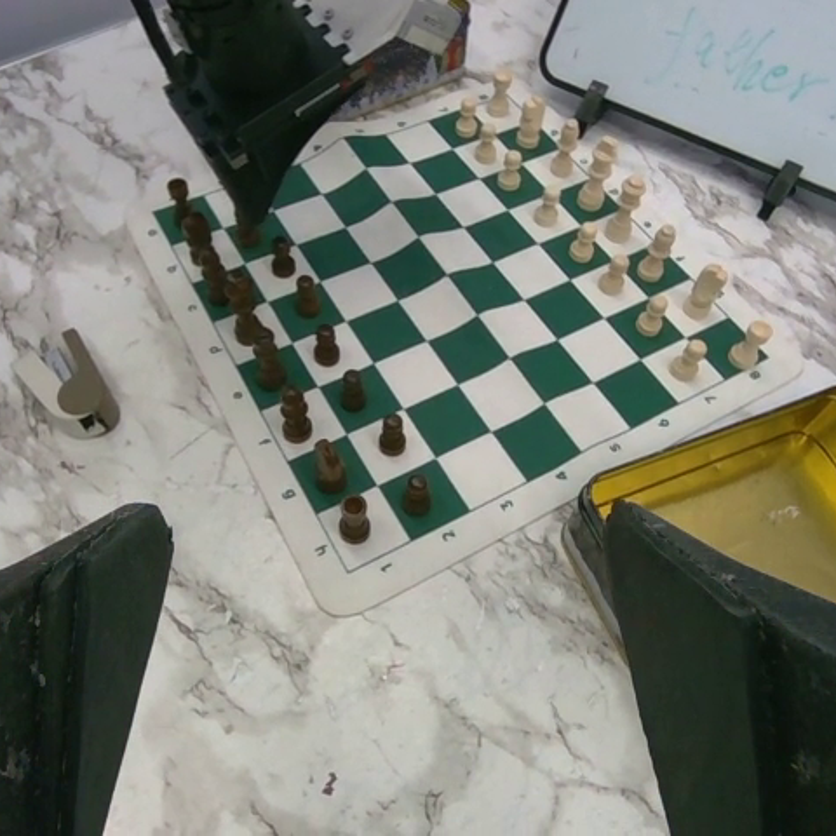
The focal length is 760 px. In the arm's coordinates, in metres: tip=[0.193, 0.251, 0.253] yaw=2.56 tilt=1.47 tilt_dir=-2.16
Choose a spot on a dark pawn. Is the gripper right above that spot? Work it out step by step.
Dark pawn: at (326, 347)
Going straight down, the gripper lands at: (376, 753)
Error right in the image ≈ -0.034 m
Error up in the image ≈ 0.218 m
Image right, in the arm's axes = (cos(yaw), sin(yaw)) = (cos(2.56), sin(2.56)) = (-0.836, 0.549)
Image up, in the arm's axes = (-sin(yaw), cos(yaw)) = (-0.549, -0.836)
Move = error right × image right + error up × image up = -0.034 × (-0.836, 0.549) + 0.218 × (-0.549, -0.836) = (-0.091, -0.201) m
New position = tip + move = (0.193, 0.251) + (-0.091, -0.201) = (0.102, 0.050) m
Distance to move = √((-0.091)² + (-0.201)²) = 0.221 m
Lined up (within 0.02 m)? 0.221 ≥ 0.02, so no
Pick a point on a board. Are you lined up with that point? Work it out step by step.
Board: at (495, 349)
Going straight down, the gripper lands at: (376, 753)
Error right in the image ≈ 0.069 m
Error up in the image ≈ 0.231 m
Image right, in the arm's axes = (cos(yaw), sin(yaw)) = (cos(2.56), sin(2.56)) = (-0.836, 0.549)
Image up, in the arm's axes = (-sin(yaw), cos(yaw)) = (-0.549, -0.836)
Move = error right × image right + error up × image up = 0.069 × (-0.836, 0.549) + 0.231 × (-0.549, -0.836) = (-0.185, -0.155) m
New position = tip + move = (0.193, 0.251) + (-0.185, -0.155) = (0.008, 0.096) m
Distance to move = √((-0.185)² + (-0.155)²) = 0.241 m
Lined up (within 0.02 m)? 0.241 ≥ 0.02, so no
